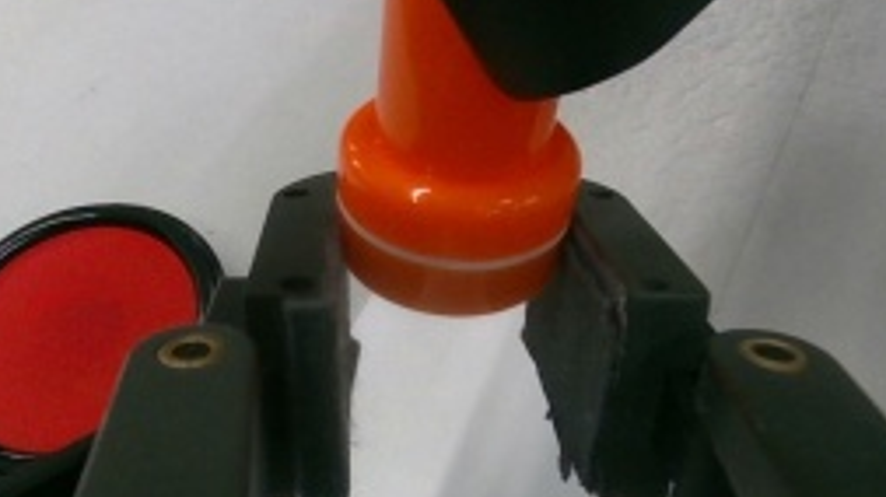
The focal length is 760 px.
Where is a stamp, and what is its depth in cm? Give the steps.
Position in the image: (453, 190)
Edge pixels: (362, 106), (580, 157)
Size in pixels = √((580 - 362)² + (157 - 106)²) = 224 px
Actual size ≈ 2.6 cm
Depth = focal length · actual size / size in pixels = 760 · 2.6 / 224 = 8.8 cm
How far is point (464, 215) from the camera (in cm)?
8.3
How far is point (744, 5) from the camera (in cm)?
21.0
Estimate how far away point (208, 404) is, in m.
0.068
